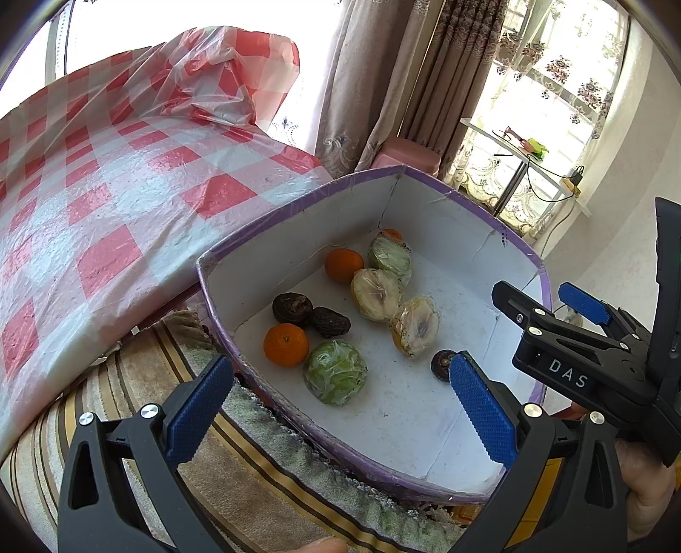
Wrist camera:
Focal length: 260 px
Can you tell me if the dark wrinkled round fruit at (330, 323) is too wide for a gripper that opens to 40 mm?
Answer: no
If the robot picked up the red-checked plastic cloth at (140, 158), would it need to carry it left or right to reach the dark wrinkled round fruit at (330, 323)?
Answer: right
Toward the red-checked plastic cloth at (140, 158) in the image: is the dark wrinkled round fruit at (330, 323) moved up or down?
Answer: up
